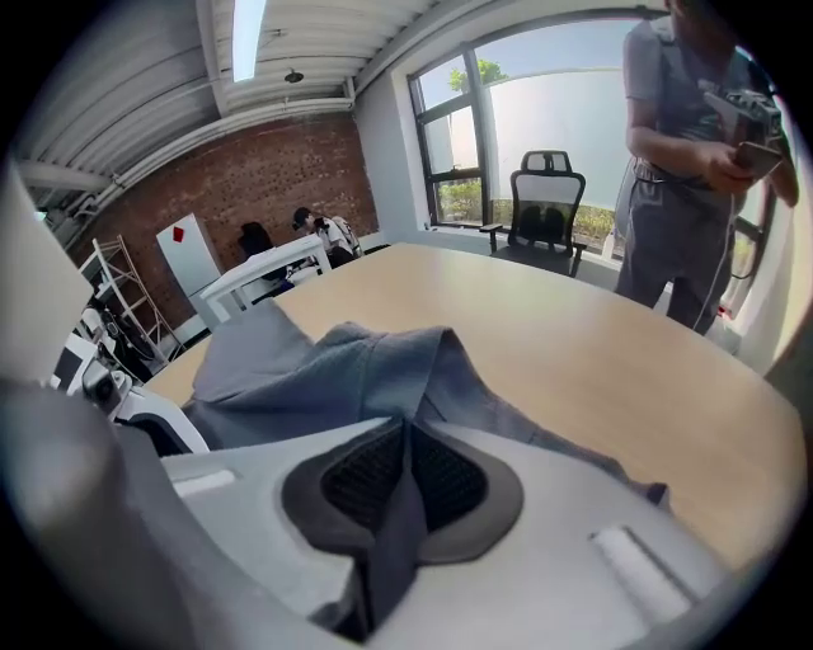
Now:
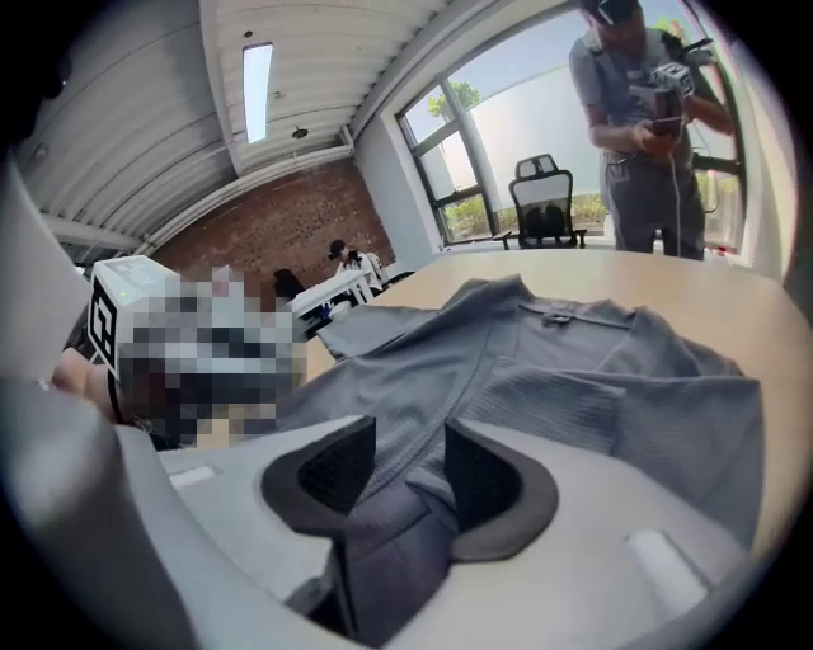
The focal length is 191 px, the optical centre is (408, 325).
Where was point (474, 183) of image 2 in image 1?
[475, 165]
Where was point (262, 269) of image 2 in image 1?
[231, 220]
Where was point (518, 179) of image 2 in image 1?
[524, 171]
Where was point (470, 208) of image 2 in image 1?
[468, 191]
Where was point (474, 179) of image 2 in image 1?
[476, 161]
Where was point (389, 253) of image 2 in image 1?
[373, 221]
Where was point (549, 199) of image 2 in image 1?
[552, 202]
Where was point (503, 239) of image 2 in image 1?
[492, 231]
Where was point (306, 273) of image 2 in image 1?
[278, 229]
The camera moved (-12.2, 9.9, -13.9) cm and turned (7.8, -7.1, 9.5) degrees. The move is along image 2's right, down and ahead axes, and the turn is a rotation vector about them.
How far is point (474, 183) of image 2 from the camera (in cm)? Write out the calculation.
In image 1: (475, 165)
Lens distortion: too large to triangulate
Depth by eye ≈ 197.9 cm
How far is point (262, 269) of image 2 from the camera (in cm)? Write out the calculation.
In image 1: (231, 220)
Lens distortion: too large to triangulate
Depth by eye ≈ 244.8 cm
